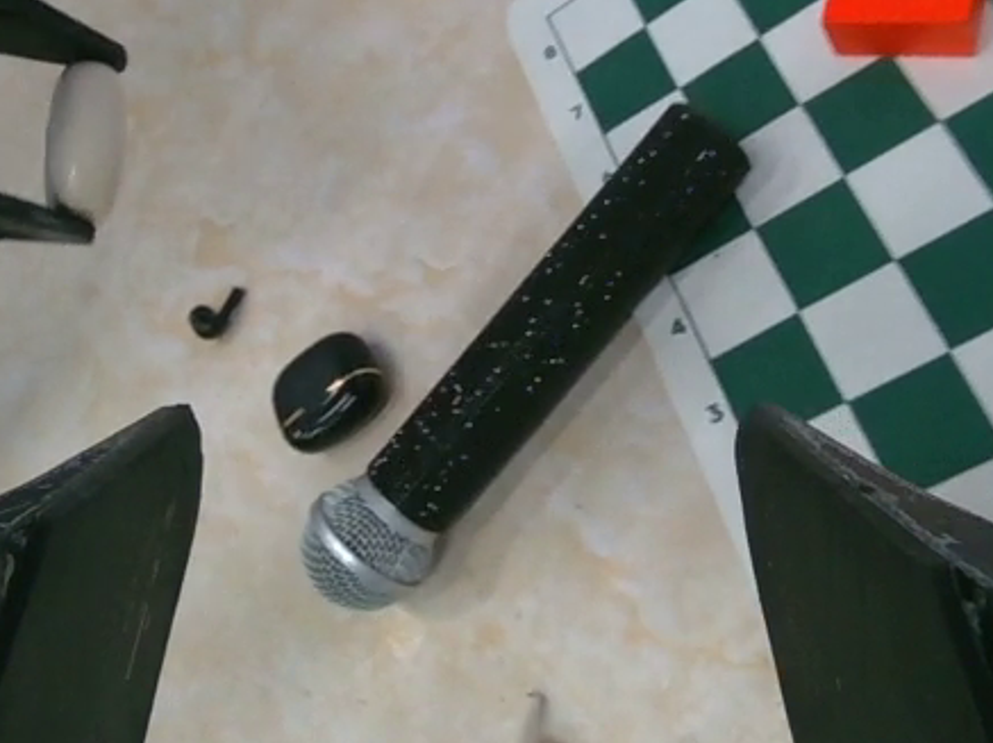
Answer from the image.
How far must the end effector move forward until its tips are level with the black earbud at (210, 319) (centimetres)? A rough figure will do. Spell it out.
Twenty-three centimetres
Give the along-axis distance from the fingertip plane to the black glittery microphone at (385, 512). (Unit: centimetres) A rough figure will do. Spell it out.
Nine centimetres
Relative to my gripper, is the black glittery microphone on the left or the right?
Left
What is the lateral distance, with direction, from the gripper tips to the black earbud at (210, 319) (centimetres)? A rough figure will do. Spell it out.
Left: fourteen centimetres
